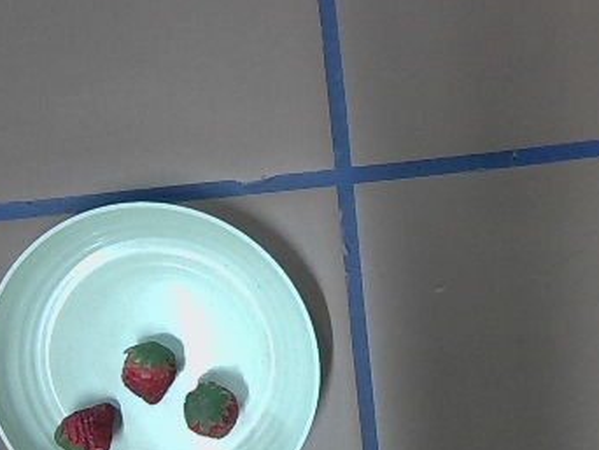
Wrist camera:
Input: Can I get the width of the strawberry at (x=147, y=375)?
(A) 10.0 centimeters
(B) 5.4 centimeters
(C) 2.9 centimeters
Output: C
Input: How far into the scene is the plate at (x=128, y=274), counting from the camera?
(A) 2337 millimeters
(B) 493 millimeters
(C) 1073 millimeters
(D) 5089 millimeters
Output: B
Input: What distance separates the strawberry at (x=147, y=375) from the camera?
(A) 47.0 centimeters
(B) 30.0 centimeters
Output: A
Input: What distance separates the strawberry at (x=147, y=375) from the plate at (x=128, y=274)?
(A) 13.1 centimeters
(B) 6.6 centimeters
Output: B
